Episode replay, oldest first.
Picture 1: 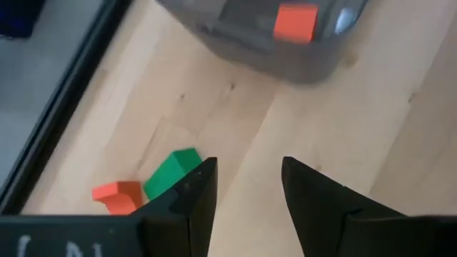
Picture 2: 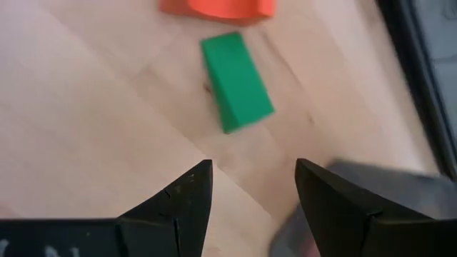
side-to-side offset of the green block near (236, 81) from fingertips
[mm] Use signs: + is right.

-7

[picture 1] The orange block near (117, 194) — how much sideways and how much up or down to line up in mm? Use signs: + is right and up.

[-103, -59]

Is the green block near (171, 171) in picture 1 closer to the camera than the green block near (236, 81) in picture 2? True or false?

false

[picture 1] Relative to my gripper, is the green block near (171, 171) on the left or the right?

left

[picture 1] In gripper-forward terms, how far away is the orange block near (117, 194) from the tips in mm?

63

